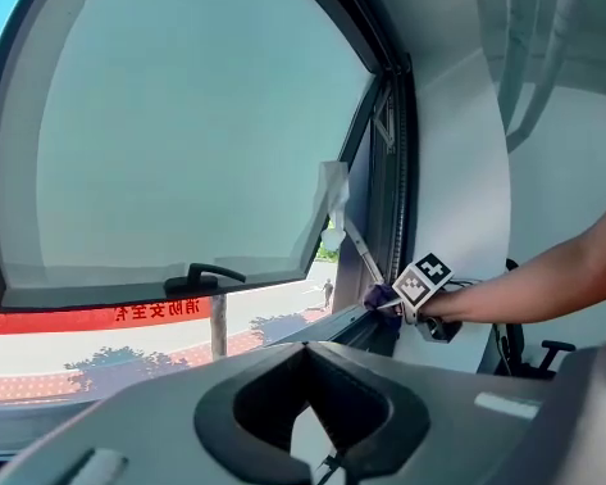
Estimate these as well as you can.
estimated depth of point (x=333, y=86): 468mm
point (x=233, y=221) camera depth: 444mm
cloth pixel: (x=379, y=295)
